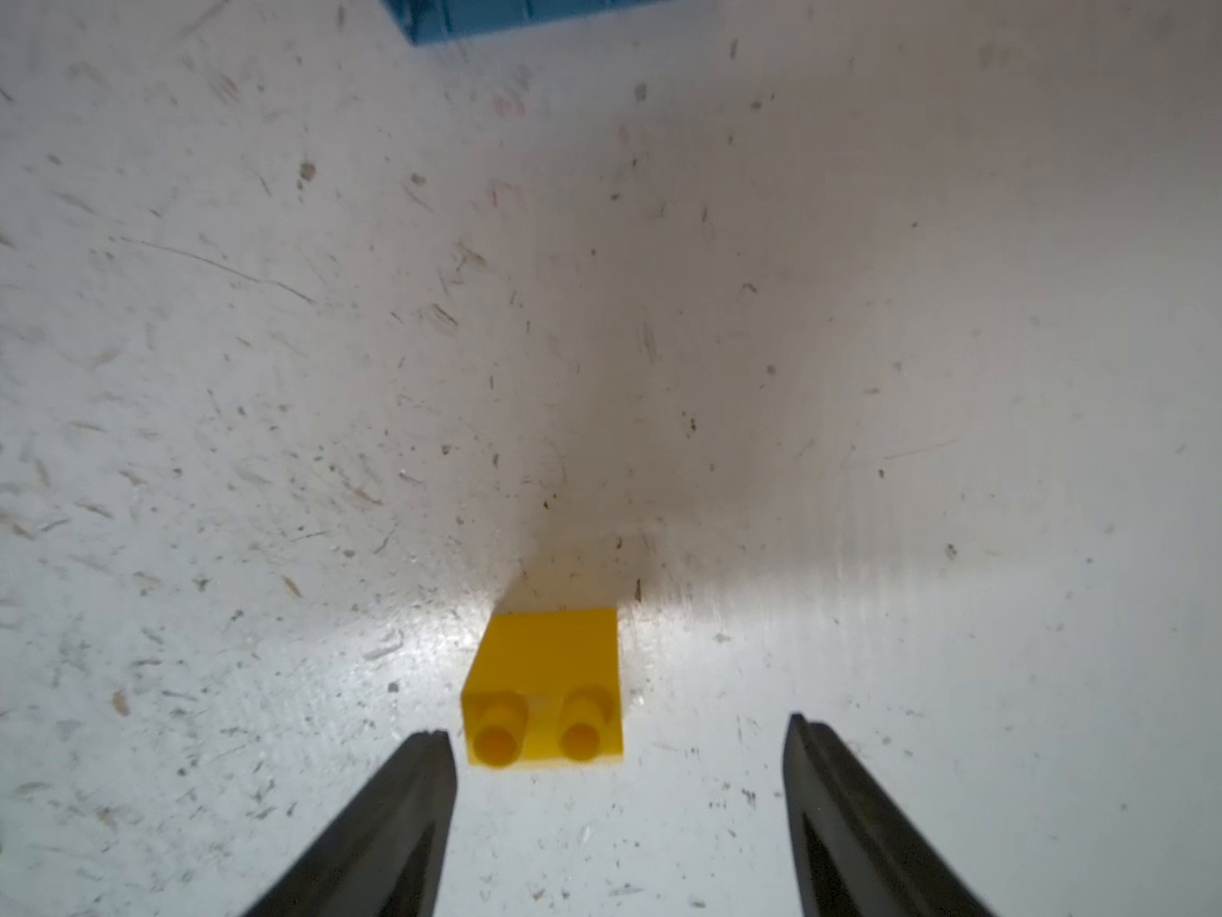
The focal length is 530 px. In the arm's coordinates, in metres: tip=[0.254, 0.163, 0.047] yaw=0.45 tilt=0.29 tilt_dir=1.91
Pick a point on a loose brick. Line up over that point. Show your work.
Loose brick: pixel (542, 689)
Where the gripper would land: (612, 727)
Error right in the picture ≈ -0.014 m
Error up in the picture ≈ 0.005 m
Picture right, in the arm's axes = (cos(yaw), sin(yaw)) = (cos(0.45), sin(0.45)) = (0.900, 0.435)
Picture up, in the arm's axes = (-sin(yaw), cos(yaw)) = (-0.435, 0.900)
Move = error right · picture right + error up · picture up = -0.014 · (0.900, 0.435) + 0.005 · (-0.435, 0.900) = (-0.015, -0.002) m
Target = tip + move = (0.254, 0.163) + (-0.015, -0.002) = (0.239, 0.161) m
Distance to move = √((-0.015)² + (-0.002)²) = 0.015 m
Lined up already (within 0.02 m)? 0.015 < 0.02, so yes
